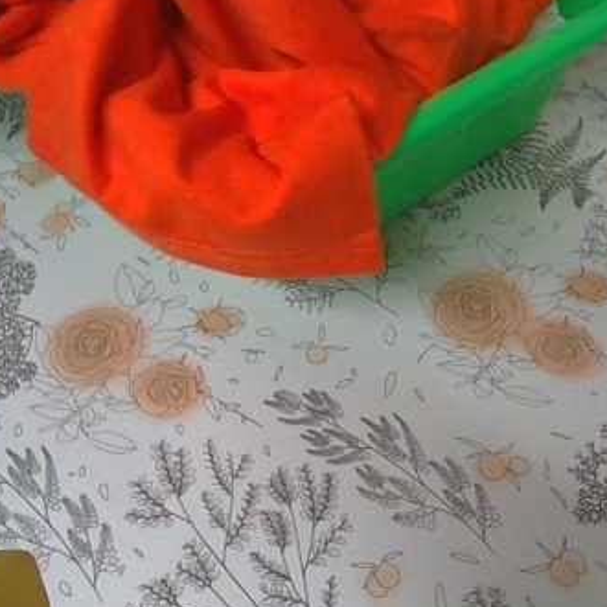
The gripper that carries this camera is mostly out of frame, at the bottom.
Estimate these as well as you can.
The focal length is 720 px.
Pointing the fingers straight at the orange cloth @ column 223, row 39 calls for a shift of 6.3 cm left and 4.9 cm up.
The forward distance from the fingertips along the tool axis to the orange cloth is 21.3 cm.
